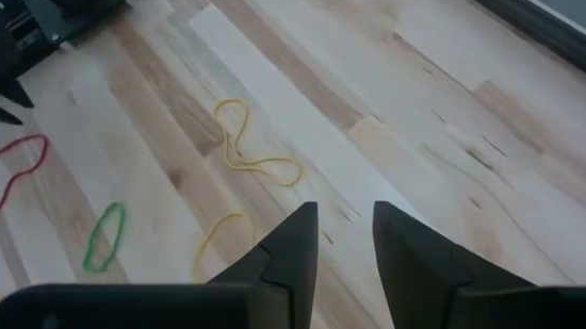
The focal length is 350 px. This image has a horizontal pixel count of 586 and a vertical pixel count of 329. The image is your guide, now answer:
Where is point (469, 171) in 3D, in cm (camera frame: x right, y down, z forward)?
(17.2, 0.7, 32.6)

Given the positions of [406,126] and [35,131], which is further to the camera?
[35,131]

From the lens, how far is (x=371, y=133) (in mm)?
361

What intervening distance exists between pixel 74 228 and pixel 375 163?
1.104ft

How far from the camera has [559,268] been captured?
11.20 inches

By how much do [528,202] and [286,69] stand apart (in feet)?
0.95

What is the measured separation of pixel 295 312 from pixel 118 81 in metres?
0.47

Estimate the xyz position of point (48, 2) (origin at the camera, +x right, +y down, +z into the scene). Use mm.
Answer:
(-340, -226, 492)

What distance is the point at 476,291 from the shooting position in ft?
0.18

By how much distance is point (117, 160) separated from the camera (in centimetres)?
41.4

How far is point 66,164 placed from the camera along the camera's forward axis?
0.43 m

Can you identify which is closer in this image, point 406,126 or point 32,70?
point 406,126

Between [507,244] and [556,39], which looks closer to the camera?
[507,244]

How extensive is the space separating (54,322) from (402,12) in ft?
1.46

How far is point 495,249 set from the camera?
300 millimetres

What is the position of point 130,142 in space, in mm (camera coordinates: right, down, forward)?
(-192, -27, 419)

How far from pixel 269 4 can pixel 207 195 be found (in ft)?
0.85

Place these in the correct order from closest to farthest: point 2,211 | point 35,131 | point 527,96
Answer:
point 527,96, point 2,211, point 35,131

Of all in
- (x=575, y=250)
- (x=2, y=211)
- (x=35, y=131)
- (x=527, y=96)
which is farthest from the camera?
(x=35, y=131)

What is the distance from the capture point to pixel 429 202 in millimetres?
325

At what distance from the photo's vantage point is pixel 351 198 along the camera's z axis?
0.34m

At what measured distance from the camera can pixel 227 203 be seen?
1.206 feet

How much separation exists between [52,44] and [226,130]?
298mm
